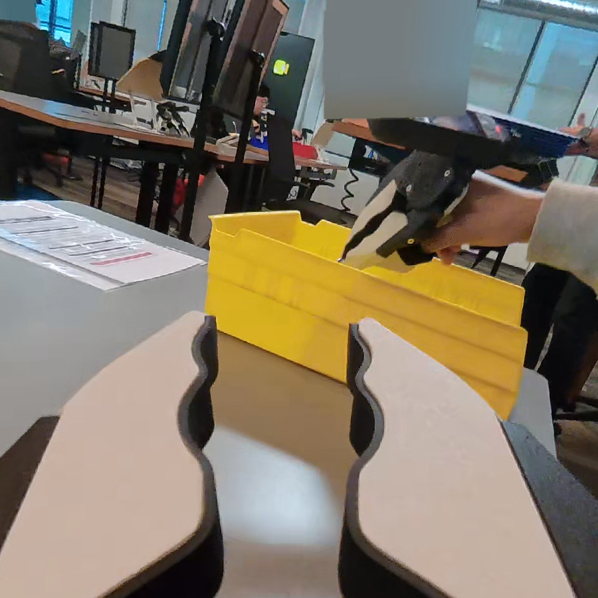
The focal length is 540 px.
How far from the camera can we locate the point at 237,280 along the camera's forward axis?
1.583ft

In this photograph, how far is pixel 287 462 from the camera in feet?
1.09

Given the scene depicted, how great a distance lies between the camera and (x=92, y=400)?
0.312 ft

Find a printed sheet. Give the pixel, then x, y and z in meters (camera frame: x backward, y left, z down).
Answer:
(61, 238), at (-0.666, 0.293, -0.066)

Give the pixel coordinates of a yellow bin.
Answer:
[363, 308]

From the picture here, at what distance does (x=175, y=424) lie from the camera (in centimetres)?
8.9

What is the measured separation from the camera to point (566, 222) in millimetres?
451

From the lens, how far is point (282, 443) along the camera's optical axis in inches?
13.84
